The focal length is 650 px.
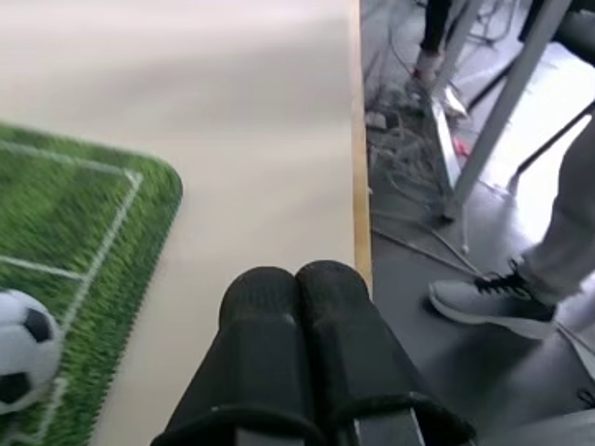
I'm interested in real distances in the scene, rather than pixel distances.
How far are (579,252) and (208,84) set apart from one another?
104.1 centimetres

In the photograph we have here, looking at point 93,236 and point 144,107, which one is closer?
point 93,236

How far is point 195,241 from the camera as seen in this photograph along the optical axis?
0.610 feet

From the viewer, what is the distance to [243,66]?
30.0cm

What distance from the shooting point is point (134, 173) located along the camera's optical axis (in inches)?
8.09

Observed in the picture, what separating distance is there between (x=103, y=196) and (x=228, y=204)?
39mm

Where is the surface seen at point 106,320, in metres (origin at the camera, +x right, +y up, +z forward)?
(-0.045, -0.023, 0.151)

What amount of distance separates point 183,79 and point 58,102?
2.30 inches

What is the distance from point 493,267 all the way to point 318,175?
1290 millimetres

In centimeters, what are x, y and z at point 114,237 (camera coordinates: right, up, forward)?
(-5.1, -0.4, 17.7)

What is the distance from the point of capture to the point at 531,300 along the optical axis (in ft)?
4.307

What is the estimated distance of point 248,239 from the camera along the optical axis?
19.2 centimetres

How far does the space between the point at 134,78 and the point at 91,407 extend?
17.1 centimetres

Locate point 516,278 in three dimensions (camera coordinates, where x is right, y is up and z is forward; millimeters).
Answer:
(433, -113, 1322)

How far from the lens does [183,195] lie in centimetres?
20.3

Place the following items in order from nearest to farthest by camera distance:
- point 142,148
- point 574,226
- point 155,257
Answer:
point 155,257
point 142,148
point 574,226

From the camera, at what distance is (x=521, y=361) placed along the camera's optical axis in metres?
1.280

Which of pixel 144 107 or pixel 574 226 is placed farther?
pixel 574 226

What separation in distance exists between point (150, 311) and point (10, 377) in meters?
0.043

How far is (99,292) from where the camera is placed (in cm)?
15.8

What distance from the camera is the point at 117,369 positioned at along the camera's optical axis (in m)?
0.141

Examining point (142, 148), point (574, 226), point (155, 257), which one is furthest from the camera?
point (574, 226)

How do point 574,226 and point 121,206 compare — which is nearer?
point 121,206
